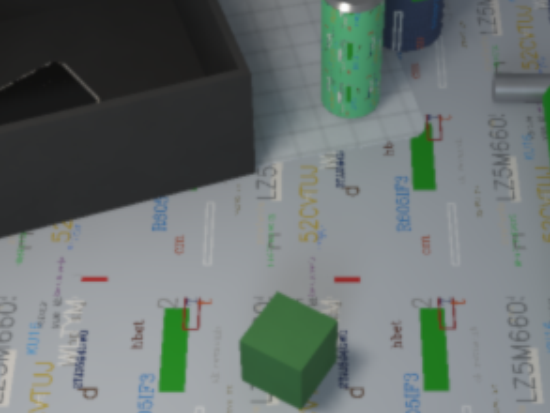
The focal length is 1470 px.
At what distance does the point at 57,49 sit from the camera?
1.377 meters

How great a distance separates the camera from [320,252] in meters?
1.223

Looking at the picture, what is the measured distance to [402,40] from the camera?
4.452 ft

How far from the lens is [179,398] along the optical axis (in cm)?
113.3

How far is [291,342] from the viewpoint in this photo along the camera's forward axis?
3.608ft

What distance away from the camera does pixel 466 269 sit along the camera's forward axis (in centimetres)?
120.9

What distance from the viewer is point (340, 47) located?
125.2 centimetres

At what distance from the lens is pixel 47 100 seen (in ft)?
4.344
